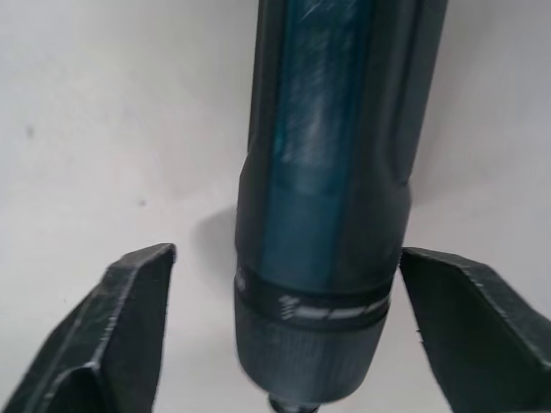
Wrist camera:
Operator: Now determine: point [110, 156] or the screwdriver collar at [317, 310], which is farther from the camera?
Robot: point [110, 156]
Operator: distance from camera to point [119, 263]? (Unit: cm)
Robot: 8.1 centimetres
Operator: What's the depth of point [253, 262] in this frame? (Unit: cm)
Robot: 8.6 centimetres
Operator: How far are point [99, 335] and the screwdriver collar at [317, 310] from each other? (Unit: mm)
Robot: 43 millimetres
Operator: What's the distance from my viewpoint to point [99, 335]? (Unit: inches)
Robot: 2.4 inches
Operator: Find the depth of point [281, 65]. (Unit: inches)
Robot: 2.8 inches
